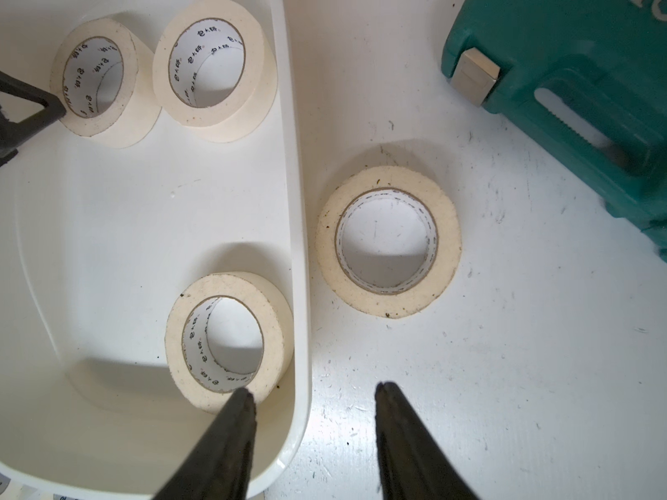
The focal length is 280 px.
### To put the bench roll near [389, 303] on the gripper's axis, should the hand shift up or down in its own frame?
Down

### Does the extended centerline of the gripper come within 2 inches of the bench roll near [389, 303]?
No

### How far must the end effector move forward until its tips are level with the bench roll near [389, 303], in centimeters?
11.9 centimeters

